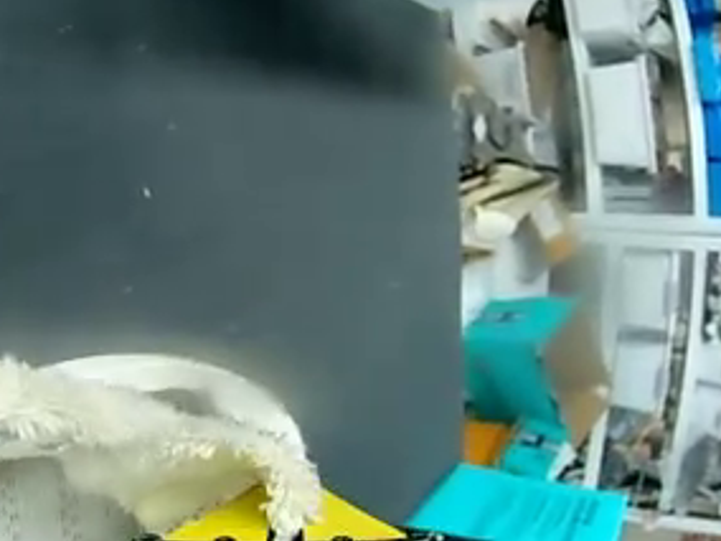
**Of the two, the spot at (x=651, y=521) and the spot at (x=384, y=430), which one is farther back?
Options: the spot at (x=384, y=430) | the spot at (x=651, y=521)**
the spot at (x=651, y=521)

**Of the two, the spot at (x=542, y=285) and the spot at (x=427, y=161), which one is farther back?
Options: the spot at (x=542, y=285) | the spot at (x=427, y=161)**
the spot at (x=542, y=285)

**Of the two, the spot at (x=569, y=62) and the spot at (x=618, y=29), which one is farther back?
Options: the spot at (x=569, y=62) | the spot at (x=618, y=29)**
the spot at (x=569, y=62)

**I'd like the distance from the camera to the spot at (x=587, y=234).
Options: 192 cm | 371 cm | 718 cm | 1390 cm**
192 cm

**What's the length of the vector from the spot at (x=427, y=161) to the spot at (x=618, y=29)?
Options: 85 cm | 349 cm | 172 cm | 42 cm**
172 cm

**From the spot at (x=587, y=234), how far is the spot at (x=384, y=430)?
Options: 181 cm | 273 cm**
181 cm

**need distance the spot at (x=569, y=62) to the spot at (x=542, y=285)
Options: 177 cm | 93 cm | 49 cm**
93 cm

